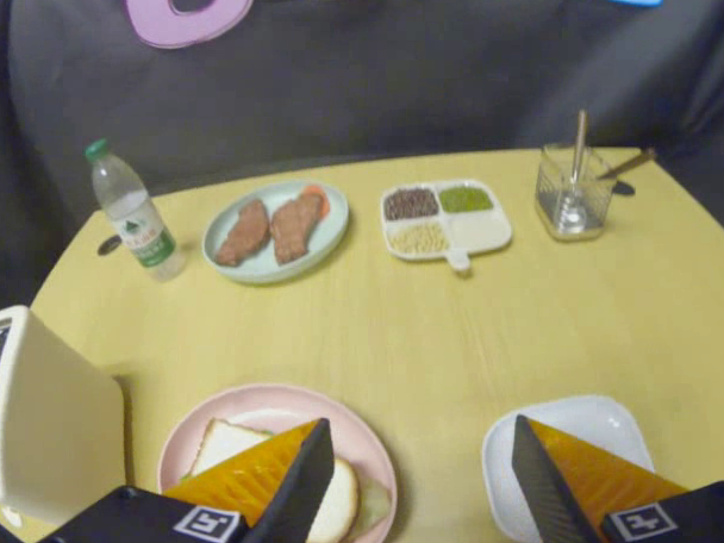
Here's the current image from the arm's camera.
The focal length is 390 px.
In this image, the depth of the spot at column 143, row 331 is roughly 44 centimetres.
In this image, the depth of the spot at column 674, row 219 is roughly 48 centimetres.
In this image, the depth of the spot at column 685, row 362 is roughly 30 centimetres.
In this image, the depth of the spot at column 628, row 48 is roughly 51 centimetres.
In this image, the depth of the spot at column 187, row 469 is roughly 28 centimetres.
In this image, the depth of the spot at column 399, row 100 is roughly 68 centimetres.
